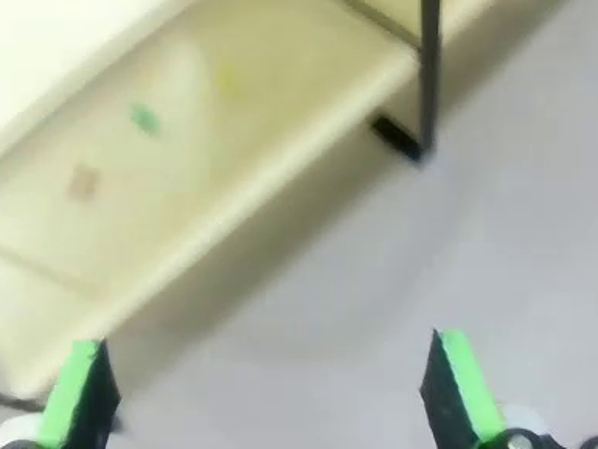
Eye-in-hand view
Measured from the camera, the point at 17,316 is 39.2 cm away.
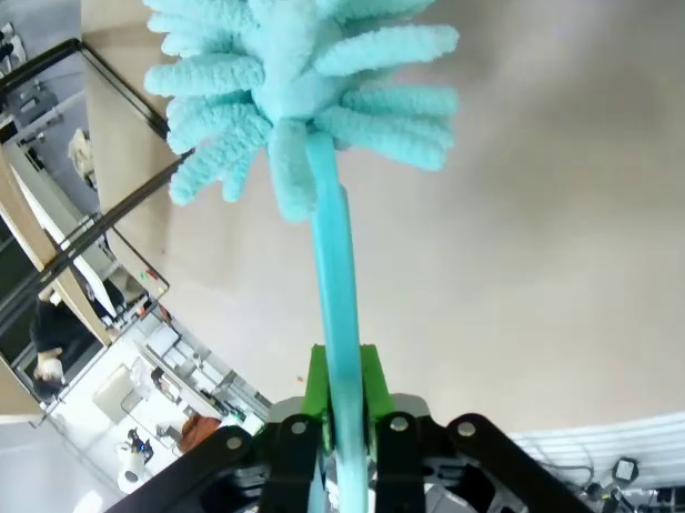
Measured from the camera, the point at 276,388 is 72.4 cm away.
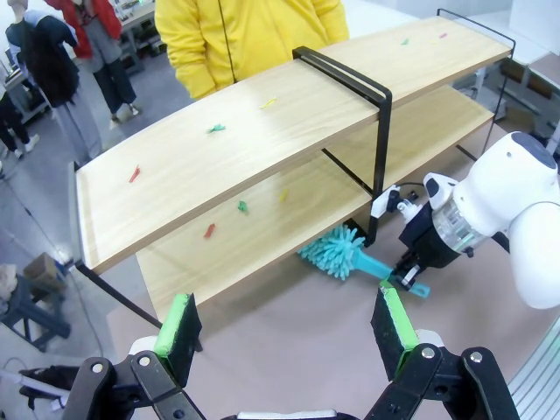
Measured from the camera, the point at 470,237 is 36.2 cm away.
